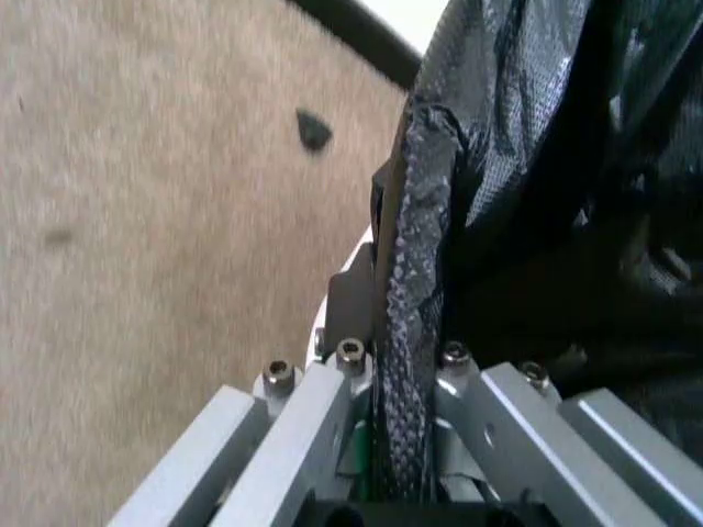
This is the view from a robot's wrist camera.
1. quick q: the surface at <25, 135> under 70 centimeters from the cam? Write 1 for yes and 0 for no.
1
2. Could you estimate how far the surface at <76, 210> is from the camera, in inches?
I'd say 12.0 inches.
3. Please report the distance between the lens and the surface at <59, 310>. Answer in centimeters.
About 28.7 centimeters.
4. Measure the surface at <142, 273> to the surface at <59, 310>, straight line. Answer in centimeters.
Straight line: 6.3 centimeters.
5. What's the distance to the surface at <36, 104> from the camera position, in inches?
The surface at <36, 104> sits about 12.0 inches away.
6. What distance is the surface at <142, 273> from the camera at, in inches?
12.6 inches, roughly.
